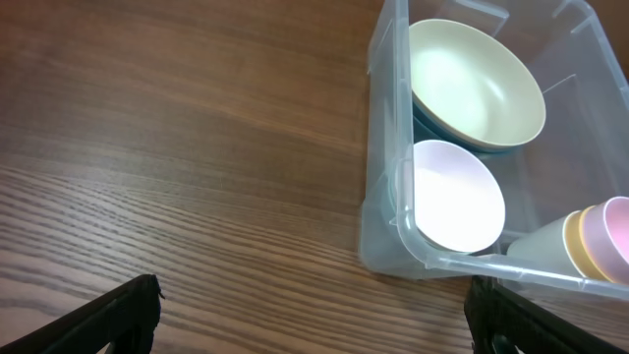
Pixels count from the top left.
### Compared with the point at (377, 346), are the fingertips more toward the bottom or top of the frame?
Top.

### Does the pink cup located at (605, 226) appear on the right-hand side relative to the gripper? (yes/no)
yes

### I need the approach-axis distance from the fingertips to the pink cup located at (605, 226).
6 in forward.

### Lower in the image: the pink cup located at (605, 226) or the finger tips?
The finger tips.

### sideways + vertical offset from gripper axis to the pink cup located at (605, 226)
10 in right, then 3 in down.

